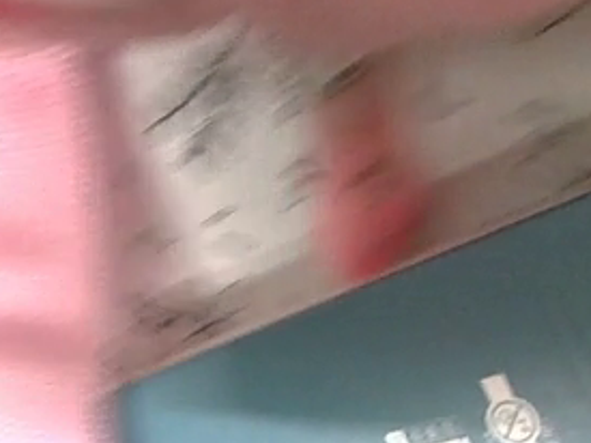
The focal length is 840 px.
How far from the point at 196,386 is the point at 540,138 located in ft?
0.179

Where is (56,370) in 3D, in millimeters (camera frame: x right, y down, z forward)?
(-36, 23, 131)

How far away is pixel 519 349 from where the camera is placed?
0.281 feet

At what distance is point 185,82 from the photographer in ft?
0.373

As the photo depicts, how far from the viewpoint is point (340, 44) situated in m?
0.097

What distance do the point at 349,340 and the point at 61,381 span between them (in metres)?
0.054

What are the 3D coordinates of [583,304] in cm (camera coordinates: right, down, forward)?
(2.9, 0.8, 8.1)

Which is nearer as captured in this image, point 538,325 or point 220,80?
point 538,325

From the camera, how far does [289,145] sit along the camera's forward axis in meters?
0.108

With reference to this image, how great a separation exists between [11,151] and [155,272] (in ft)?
0.098

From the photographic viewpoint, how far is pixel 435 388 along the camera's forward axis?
9.2 cm

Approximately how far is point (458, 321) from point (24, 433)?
76 mm

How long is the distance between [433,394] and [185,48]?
0.177 ft

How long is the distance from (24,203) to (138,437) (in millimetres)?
42

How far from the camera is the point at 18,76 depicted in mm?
129

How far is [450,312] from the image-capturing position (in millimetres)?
89

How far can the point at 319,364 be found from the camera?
0.328 ft

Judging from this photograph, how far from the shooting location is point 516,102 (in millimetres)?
90

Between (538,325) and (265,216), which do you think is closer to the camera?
(538,325)

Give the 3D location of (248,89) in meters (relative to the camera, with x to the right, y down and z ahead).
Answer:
(-0.006, -0.016, 0.108)
